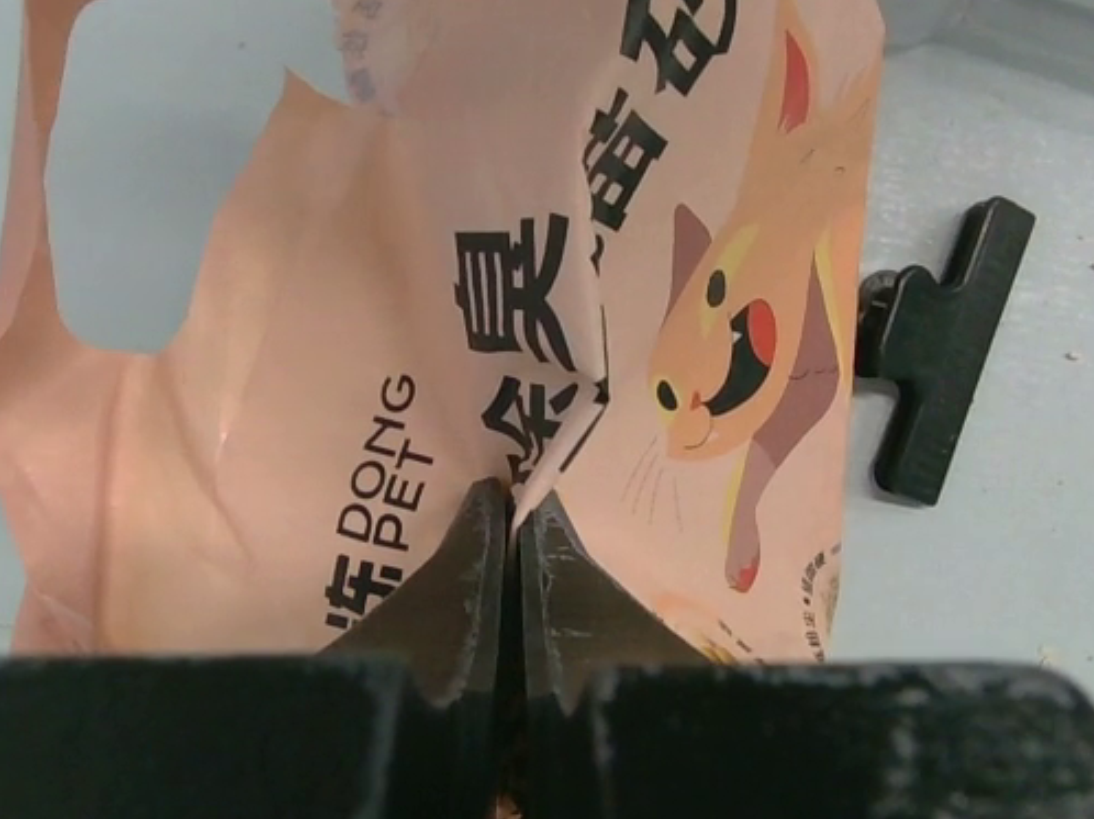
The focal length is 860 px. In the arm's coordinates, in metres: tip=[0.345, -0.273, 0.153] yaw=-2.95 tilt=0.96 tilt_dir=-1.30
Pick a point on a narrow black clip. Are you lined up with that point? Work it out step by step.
Narrow black clip: at (923, 328)
Going straight down, the gripper lands at: (562, 473)
Offset right in the image ≈ 0.116 m
Offset up in the image ≈ 0.046 m
Image right, in the arm's axes = (cos(yaw), sin(yaw)) = (cos(-2.95), sin(-2.95)) = (-0.982, -0.190)
Image up, in the arm's axes = (-sin(yaw), cos(yaw)) = (0.190, -0.982)
Move = offset right × image right + offset up × image up = 0.116 × (-0.982, -0.190) + 0.046 × (0.190, -0.982) = (-0.105, -0.067) m
New position = tip + move = (0.345, -0.273) + (-0.105, -0.067) = (0.240, -0.340) m
Distance to move = √((-0.105)² + (-0.067)²) = 0.125 m
Lined up (within 0.02 m)? 0.125 ≥ 0.02, so no
